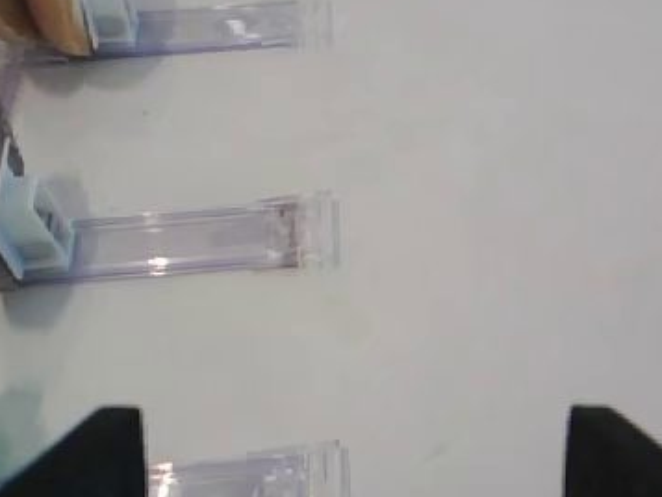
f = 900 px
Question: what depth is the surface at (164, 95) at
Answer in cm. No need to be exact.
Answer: about 45 cm

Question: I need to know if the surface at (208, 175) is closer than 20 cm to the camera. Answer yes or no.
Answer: no

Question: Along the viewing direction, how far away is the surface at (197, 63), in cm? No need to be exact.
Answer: about 47 cm

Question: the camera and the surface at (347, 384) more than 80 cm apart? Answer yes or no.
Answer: no

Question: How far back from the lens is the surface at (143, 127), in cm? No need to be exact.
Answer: about 44 cm

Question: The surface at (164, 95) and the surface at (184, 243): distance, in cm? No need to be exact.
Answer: about 9 cm

